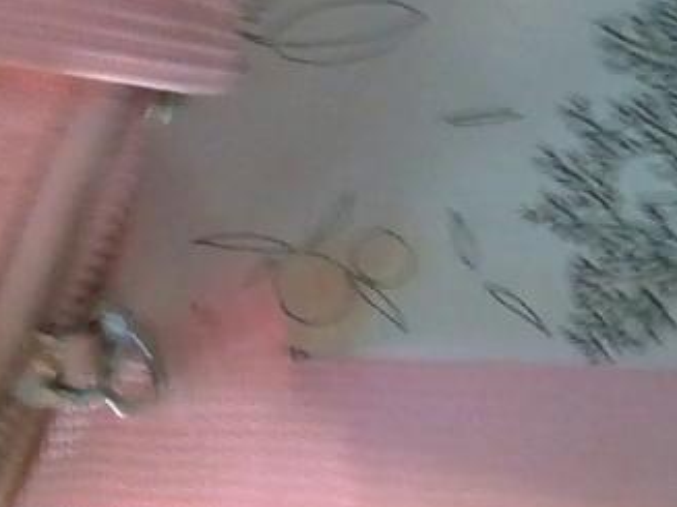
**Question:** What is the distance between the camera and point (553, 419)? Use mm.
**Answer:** About 117 mm from the camera.

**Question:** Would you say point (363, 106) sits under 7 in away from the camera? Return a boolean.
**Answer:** true

